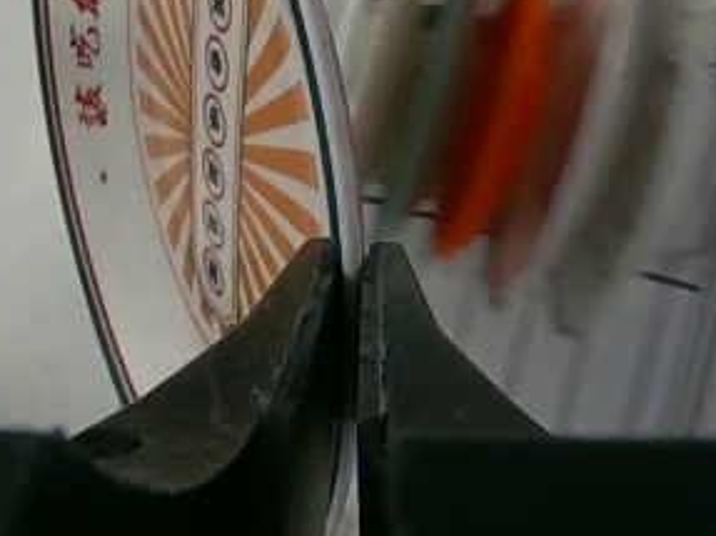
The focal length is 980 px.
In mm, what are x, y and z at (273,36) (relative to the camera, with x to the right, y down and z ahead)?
(-14, -39, 163)

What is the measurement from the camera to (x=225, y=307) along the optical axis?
0.208 m

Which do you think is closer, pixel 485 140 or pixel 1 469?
pixel 1 469

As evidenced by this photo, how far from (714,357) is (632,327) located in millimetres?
41

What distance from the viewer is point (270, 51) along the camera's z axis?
16.6 centimetres

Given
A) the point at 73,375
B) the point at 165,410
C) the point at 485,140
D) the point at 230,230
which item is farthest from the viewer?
the point at 73,375

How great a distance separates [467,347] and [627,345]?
0.081 metres

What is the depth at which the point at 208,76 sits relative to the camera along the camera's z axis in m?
0.194

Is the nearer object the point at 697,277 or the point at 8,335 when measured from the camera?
the point at 697,277

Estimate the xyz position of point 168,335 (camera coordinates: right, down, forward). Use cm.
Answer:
(-4.4, 1.5, 23.3)

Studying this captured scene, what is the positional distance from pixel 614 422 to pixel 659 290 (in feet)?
0.225

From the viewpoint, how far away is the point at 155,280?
0.772ft

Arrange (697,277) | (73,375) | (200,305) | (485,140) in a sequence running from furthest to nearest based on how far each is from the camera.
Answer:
(73,375)
(697,277)
(485,140)
(200,305)

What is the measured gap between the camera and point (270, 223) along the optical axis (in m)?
0.181

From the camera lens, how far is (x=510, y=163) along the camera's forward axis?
1.255ft

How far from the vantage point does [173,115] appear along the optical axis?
8.40 inches

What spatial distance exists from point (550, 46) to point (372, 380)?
0.315 meters

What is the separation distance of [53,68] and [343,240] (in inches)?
5.64

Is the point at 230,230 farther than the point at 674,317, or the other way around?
the point at 674,317

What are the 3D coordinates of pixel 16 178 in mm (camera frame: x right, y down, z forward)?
(-211, -56, 608)

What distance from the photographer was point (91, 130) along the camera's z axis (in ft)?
0.805

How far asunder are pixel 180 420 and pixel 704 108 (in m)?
0.446

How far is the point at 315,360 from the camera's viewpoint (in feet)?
0.343
